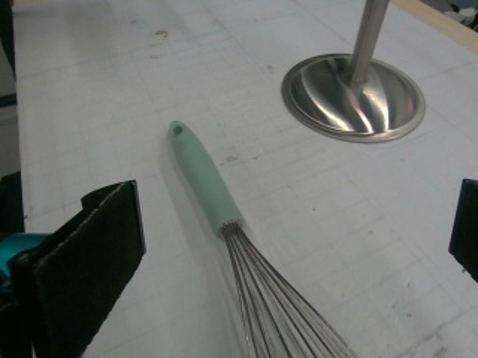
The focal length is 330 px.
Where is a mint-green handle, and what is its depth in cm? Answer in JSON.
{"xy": [199, 167], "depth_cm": 24.4}
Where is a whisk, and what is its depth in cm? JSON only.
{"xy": [289, 331], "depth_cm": 19.4}
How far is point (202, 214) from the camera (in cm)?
24.5
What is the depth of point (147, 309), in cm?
20.1
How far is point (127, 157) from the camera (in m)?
0.280
